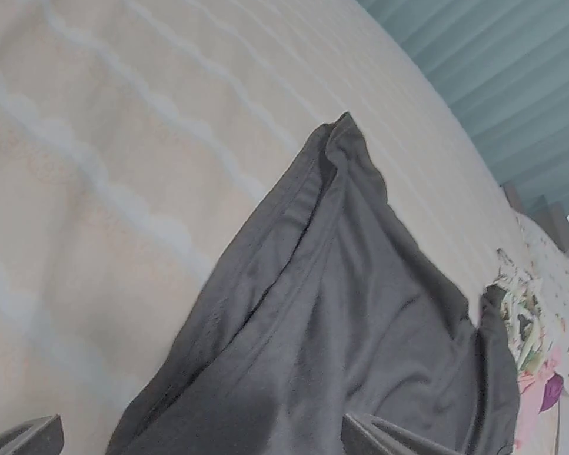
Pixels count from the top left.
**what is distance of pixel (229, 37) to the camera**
28.6 cm.

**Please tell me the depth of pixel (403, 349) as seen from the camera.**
24.9 cm.

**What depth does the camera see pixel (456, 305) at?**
34.6 cm.

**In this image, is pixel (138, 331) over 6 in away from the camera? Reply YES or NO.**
NO.

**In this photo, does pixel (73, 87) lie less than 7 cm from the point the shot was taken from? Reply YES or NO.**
NO.

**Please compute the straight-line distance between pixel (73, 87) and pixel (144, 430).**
19.3 cm.

